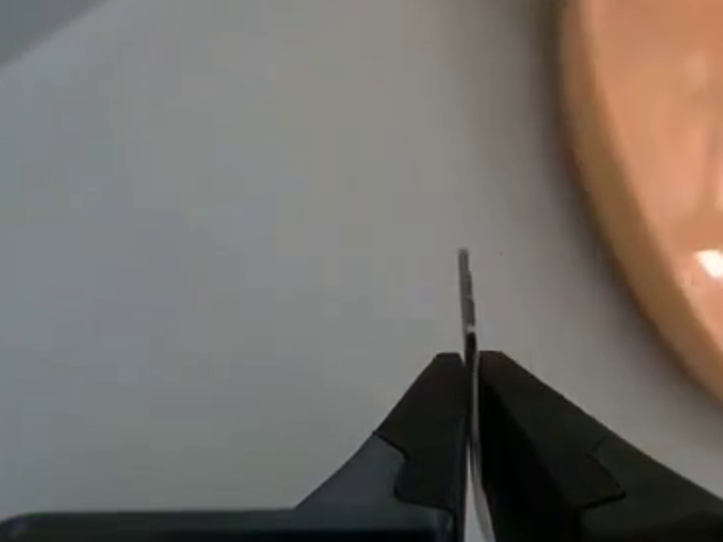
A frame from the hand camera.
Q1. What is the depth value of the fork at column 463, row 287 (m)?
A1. 0.170

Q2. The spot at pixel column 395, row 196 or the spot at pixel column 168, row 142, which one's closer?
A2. spot at pixel column 168, row 142

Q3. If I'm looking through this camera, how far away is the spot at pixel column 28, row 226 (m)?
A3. 0.126

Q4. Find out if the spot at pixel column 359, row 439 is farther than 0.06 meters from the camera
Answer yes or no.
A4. Yes

